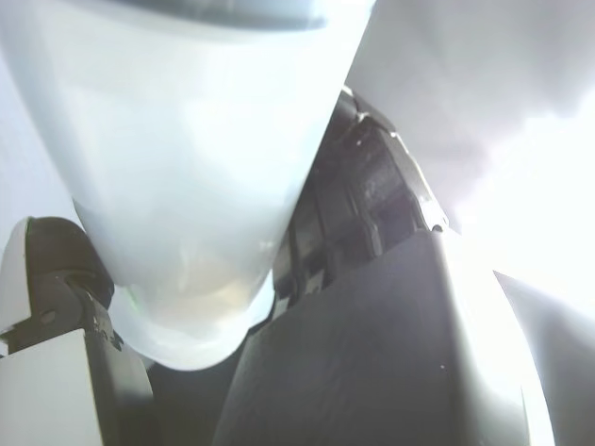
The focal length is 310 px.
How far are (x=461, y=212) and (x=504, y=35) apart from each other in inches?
7.69

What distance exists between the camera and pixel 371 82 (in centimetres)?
36.9

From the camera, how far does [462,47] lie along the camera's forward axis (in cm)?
31.3

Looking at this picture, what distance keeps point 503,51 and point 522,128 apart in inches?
3.22

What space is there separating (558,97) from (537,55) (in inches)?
1.86

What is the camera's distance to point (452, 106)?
1.117ft

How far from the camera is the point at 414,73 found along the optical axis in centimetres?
34.2

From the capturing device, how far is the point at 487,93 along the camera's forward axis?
32.2 cm

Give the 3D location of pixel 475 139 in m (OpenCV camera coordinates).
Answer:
(0.202, -0.095, 0.345)

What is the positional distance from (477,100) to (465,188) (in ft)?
0.332

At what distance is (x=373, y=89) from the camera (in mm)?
372

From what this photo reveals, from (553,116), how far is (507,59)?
0.075 m

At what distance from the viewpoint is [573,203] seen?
0.333m

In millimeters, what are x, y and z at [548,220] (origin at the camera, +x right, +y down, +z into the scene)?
(297, -4, 349)

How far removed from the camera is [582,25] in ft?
0.869

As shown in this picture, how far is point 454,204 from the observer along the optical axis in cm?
39.0

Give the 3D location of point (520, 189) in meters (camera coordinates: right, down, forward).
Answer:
(0.260, -0.040, 0.348)

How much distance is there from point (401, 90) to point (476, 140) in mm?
103
